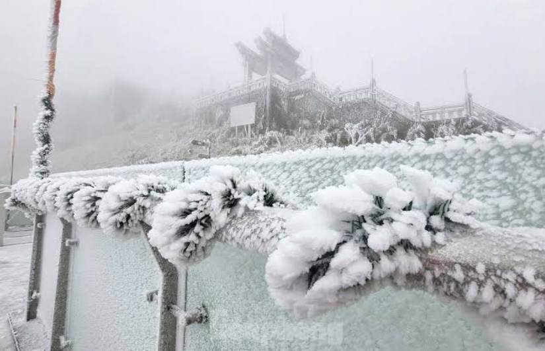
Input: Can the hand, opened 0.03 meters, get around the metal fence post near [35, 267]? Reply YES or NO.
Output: NO.
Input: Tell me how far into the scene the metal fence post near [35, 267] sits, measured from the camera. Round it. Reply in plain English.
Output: Somewhere near 3.1 meters.
